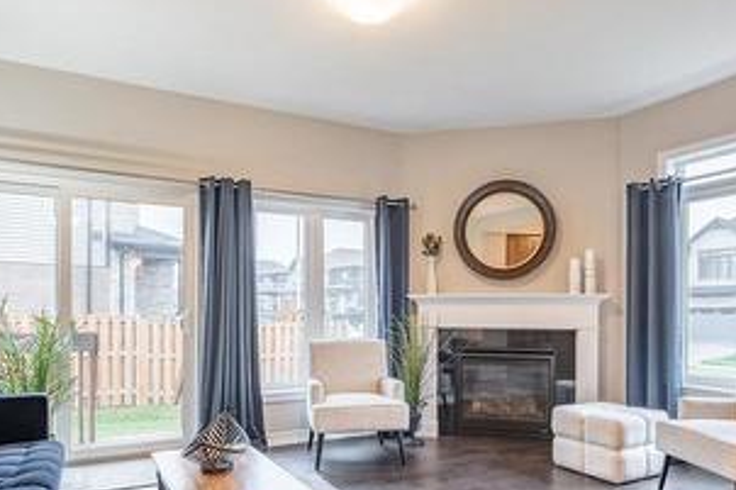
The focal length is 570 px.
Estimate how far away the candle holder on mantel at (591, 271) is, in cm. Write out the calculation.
Edges: (590, 248), (590, 294)
Actual span ≈ 36.5 cm
Apparent span = 294 - 248 = 46 px
Depth = focal length · actual span / apparent span = 570 · 36.5 / 46 = 452.3 cm
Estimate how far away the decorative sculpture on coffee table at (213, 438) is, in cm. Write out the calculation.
Edges: (239, 422), (199, 468)
Actual span ≈ 27.4 cm
Apparent span = √((239 - 199)² + (468 - 422)²) = 61 px
Depth = focal length · actual span / apparent span = 570 · 27.4 / 61 = 256.0 cm
